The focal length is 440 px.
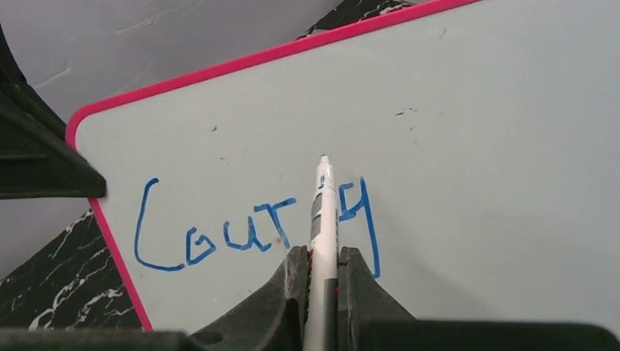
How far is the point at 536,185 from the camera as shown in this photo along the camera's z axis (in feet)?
0.679

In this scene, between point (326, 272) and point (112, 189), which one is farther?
point (112, 189)

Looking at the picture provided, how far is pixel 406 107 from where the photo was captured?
21.6 cm

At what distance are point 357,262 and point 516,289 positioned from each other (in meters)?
0.143

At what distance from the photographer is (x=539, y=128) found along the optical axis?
20.1 centimetres

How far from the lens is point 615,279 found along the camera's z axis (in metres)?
0.207

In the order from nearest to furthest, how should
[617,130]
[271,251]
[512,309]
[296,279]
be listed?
[296,279]
[617,130]
[512,309]
[271,251]

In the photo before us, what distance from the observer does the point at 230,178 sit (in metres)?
0.253

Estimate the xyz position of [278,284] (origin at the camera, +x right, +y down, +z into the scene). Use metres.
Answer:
(-0.007, 0.026, 0.105)

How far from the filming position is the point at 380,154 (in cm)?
22.5

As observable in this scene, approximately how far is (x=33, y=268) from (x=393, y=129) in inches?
22.09

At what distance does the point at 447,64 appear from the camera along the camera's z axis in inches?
8.13

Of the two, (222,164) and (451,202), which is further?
(222,164)

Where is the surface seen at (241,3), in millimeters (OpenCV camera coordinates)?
(-100, -254, 677)

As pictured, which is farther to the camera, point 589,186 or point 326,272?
point 589,186

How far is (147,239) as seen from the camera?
27.9 cm

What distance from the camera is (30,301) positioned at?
550 mm

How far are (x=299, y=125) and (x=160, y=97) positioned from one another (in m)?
0.081

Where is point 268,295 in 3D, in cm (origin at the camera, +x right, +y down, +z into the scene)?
(-0.9, 2.7, 9.8)

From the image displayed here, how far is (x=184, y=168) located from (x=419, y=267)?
0.144 meters

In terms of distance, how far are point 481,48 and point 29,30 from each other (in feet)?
1.769

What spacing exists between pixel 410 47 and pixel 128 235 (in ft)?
0.662

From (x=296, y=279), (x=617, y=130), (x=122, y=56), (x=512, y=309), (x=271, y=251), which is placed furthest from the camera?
(x=122, y=56)
